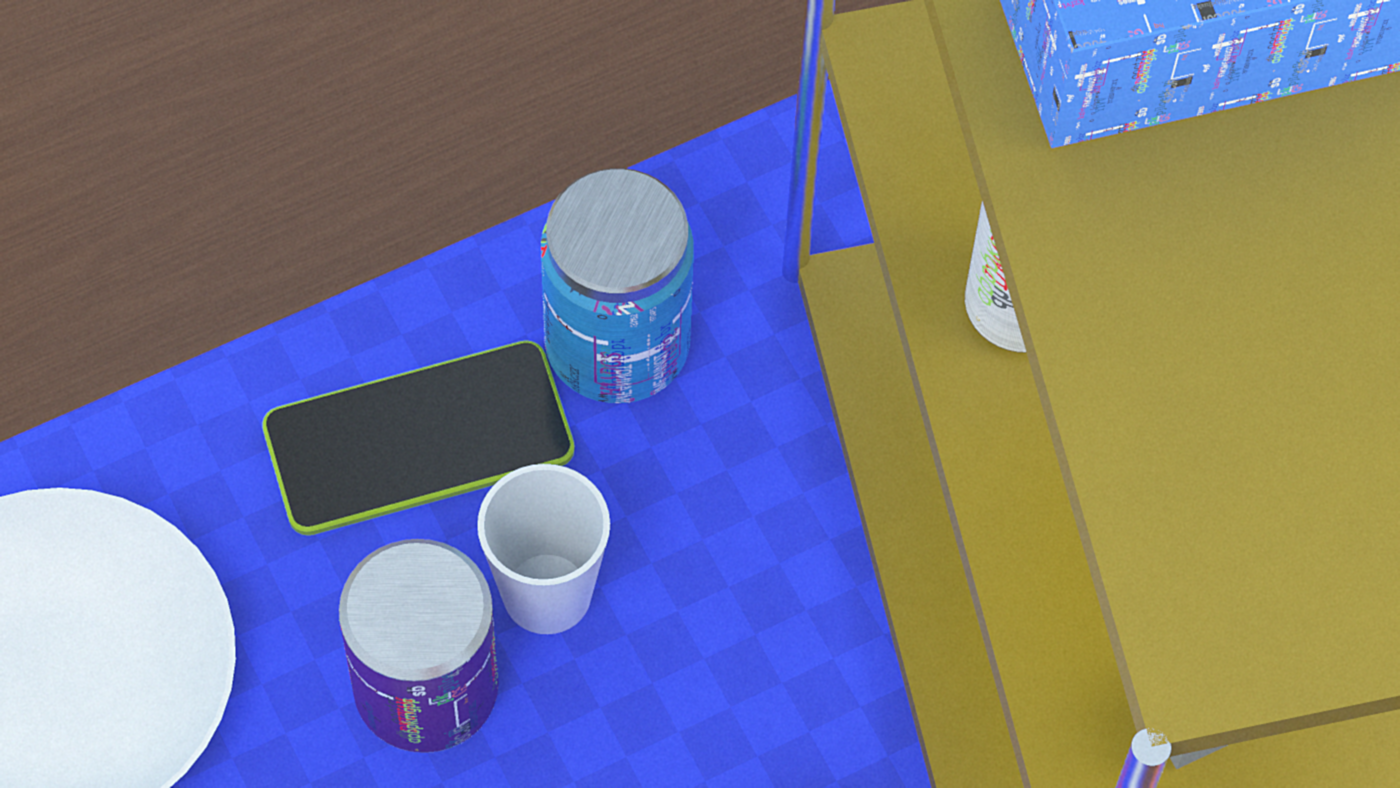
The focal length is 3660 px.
Is it the can at column 420, row 645 or the point at column 1217, row 45 that's farther from the camera?
the can at column 420, row 645
what is distance of the point at column 182, row 323 to the camera
In feet, please.
9.0 feet
Determine the distance from the phone at column 416, row 437 to the can at column 420, row 645. In feet, please.
0.6 feet
Would you say the point at column 882, row 545 sits under 3 feet away from the camera?
no
Does the jar at column 617, row 285 sit beyond the 4 feet mark from the camera?
yes
